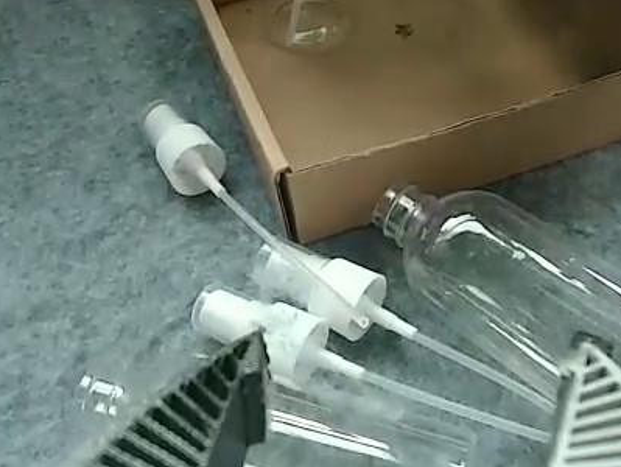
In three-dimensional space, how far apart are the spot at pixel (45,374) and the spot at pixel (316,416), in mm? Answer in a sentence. distance from the spot at pixel (45,374) to the spot at pixel (316,416) is roughly 93 mm
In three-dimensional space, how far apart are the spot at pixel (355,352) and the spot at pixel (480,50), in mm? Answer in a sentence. distance from the spot at pixel (355,352) to the spot at pixel (480,50) is roughly 147 mm
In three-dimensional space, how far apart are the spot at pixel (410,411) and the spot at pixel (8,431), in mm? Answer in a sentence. distance from the spot at pixel (410,411) to the spot at pixel (8,431) is roughly 128 mm
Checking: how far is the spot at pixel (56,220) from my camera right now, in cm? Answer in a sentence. The distance from the camera to the spot at pixel (56,220) is 27.2 cm.
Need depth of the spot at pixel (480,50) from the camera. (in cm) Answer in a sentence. In camera coordinates, the spot at pixel (480,50) has a depth of 30.0 cm.
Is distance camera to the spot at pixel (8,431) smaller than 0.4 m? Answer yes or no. Yes
